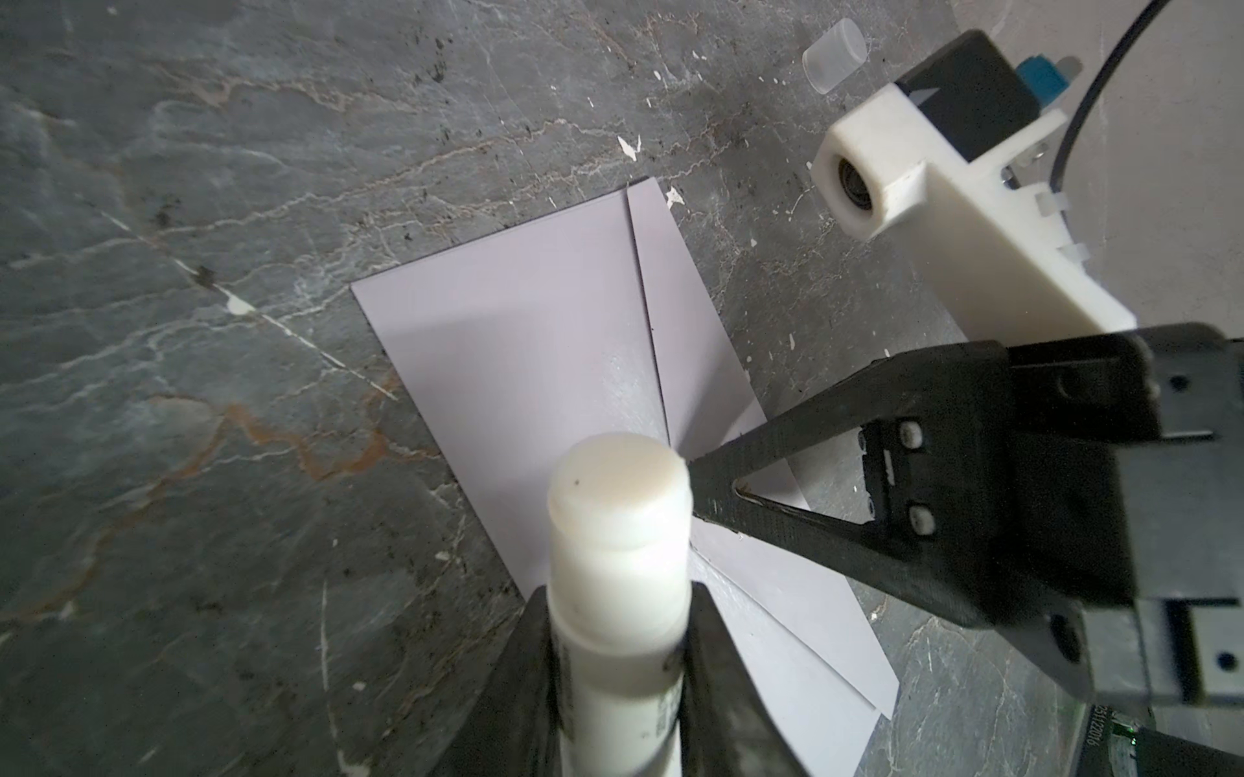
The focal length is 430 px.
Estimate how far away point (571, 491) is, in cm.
6.3
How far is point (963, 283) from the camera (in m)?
0.13
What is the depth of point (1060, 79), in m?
0.12
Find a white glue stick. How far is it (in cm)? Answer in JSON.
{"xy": [619, 538], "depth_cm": 6.0}
